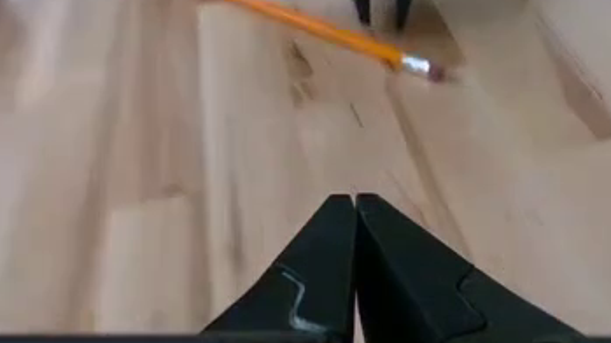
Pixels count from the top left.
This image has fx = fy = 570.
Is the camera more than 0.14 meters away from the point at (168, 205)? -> Yes
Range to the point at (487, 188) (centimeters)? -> The camera is 22.6 centimeters from the point at (487, 188).
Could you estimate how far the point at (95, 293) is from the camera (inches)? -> About 8.7 inches from the camera.
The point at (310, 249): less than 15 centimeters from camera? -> Yes
